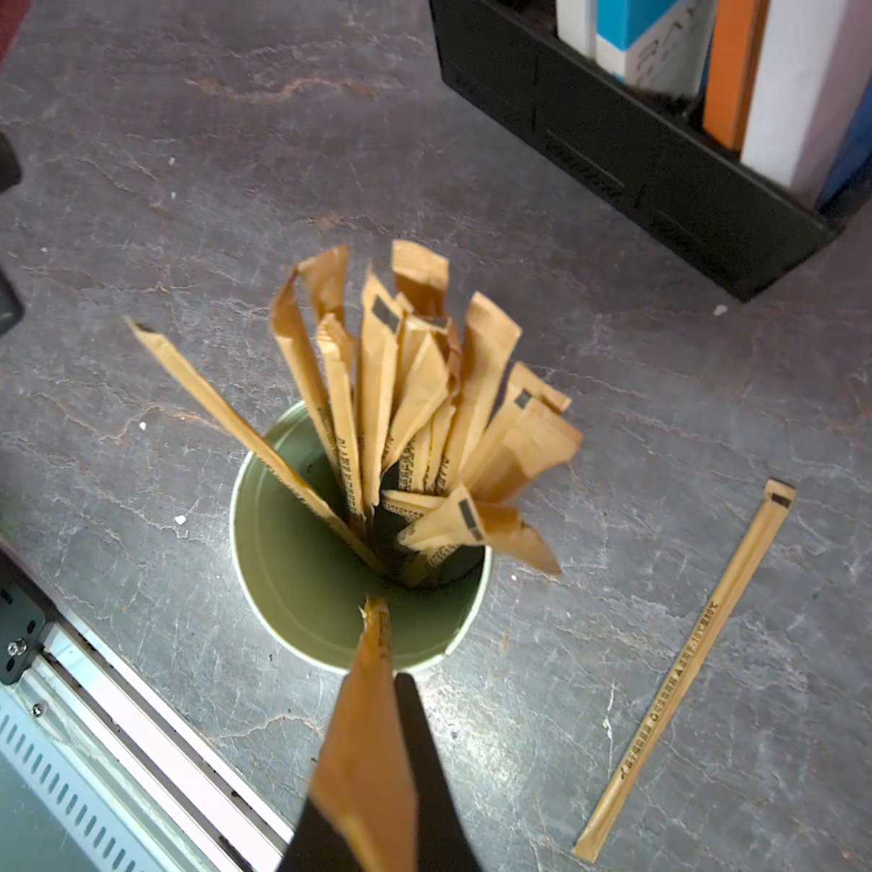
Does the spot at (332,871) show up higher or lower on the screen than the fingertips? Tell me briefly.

In the shot, the spot at (332,871) appears lower than the fingertips.

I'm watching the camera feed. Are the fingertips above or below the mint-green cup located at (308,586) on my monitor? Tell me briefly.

The fingertips appear below the mint-green cup located at (308,586) in the picture.

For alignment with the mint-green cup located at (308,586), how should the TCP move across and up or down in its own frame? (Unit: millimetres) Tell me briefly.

Shift 38 mm left and 78 mm down.

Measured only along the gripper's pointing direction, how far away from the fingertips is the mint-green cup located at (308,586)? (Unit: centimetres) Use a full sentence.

The forward distance from the fingertips along the gripper's pointing direction to the mint-green cup located at (308,586) is 11.4 cm.

